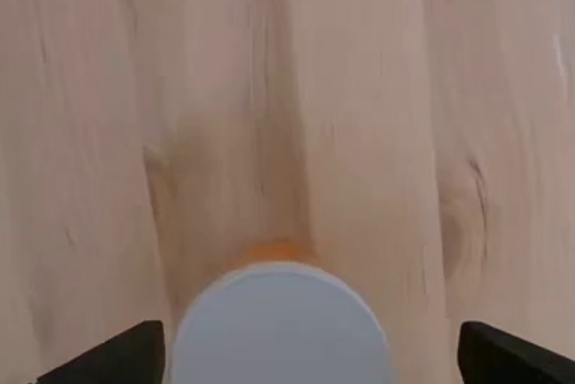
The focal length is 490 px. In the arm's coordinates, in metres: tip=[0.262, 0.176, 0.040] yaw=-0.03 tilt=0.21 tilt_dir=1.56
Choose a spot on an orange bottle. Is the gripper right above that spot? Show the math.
Orange bottle: at (281, 365)
Going straight down, the gripper lands at: (319, 337)
Gap right in the image ≈ -0.008 m
Gap up in the image ≈ -0.002 m
Image right, in the arm's axes = (cos(yaw), sin(yaw)) = (cos(-0.03), sin(-0.03)) = (1.000, -0.030)
Image up, in the arm's axes = (-sin(yaw), cos(yaw)) = (0.030, 1.000)
Move = gap right * image right + gap up * image up = -0.008 * (1.000, -0.030) + (-0.002) * (0.030, 1.000) = (-0.008, -0.002) m
New position = tip + move = (0.262, 0.176) + (-0.008, -0.002) = (0.254, 0.174) m
Distance to move = sqrt((-0.008)^2 + (-0.002)^2) = 0.008 m
Lined up (within 0.02 m)? 0.008 < 0.02, so yes
